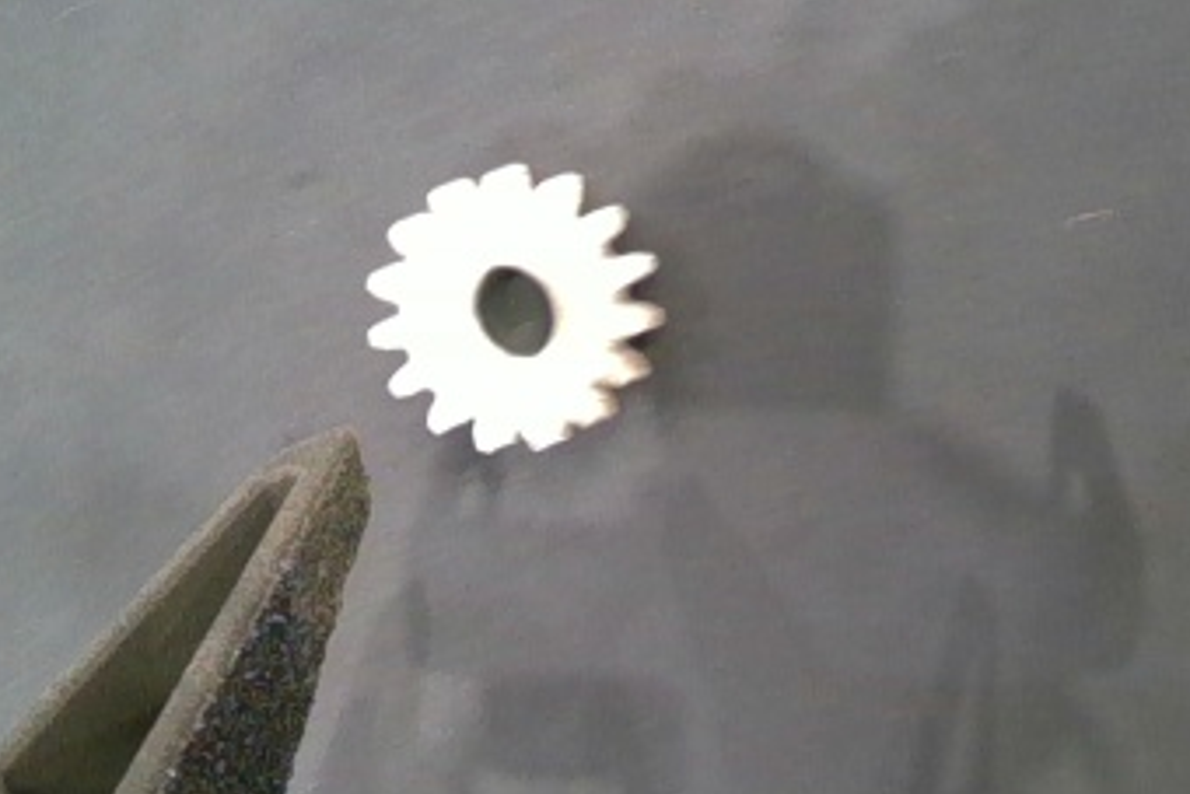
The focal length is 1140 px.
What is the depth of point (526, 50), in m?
0.187
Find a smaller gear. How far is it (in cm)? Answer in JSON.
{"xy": [516, 309], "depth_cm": 18.0}
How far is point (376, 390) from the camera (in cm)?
20.1
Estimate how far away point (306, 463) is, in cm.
11.6
